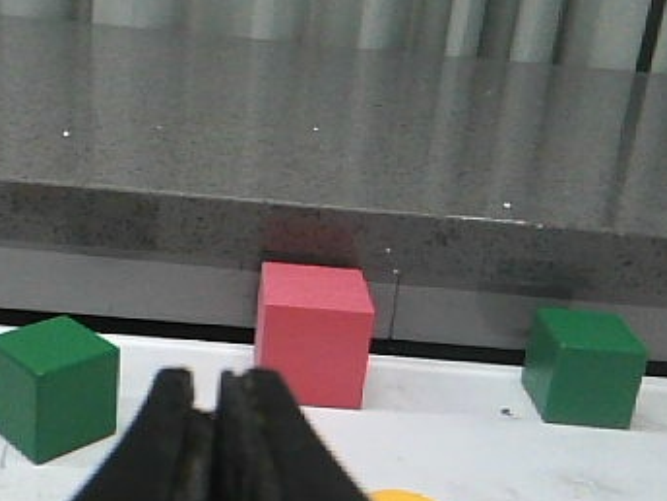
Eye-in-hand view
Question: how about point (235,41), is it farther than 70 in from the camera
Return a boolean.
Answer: false

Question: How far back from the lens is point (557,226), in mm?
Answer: Roughly 583 mm from the viewpoint.

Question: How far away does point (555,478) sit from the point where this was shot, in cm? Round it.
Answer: 50 cm from the camera.

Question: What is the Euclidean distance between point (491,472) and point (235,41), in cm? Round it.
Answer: Somewhere around 74 cm.

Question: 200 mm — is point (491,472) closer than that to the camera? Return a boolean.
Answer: false

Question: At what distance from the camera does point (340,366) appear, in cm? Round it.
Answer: About 52 cm from the camera.

